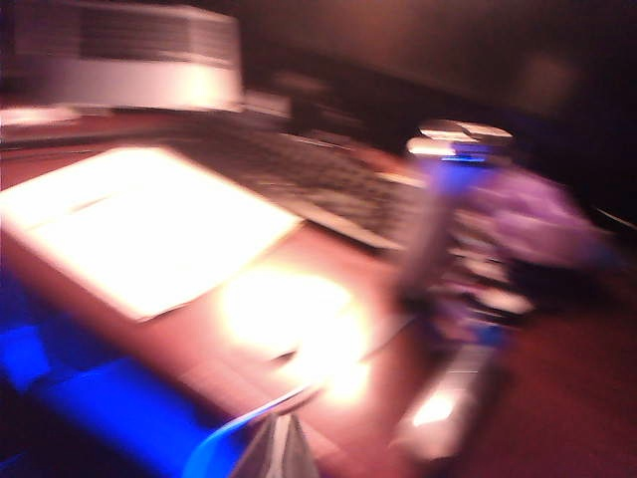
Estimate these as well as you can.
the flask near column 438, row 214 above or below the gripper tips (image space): above
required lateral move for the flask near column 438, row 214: right
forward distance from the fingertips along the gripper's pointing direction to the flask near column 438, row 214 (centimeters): 35.1
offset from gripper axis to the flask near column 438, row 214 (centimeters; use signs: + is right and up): [11.9, -12.1]
